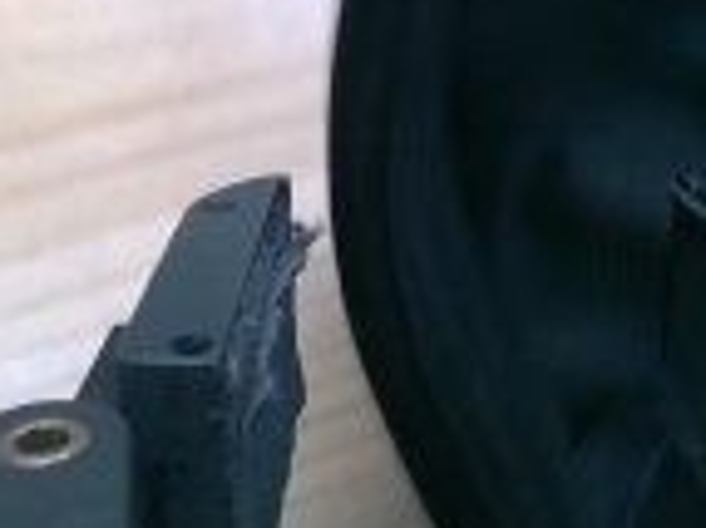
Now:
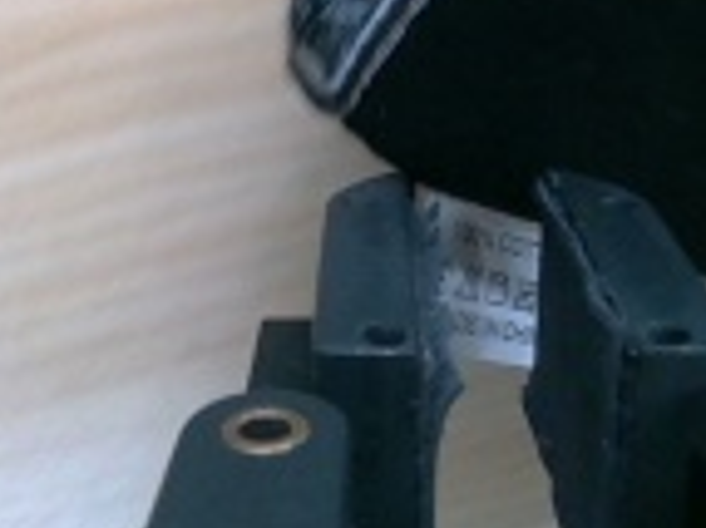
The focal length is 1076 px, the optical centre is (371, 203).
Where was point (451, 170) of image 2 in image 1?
moved
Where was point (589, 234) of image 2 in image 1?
on the gripper
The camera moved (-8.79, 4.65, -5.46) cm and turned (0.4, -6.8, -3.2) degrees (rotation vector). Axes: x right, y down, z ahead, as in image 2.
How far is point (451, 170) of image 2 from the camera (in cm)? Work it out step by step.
Same point in image 1: it moved, so can't triangulate
Estimated depth ~ 11.3 cm
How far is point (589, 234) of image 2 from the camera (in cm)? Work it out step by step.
Same point in image 1: it moves with the camera, so can't triangulate
Estimated depth ~ 9.5 cm
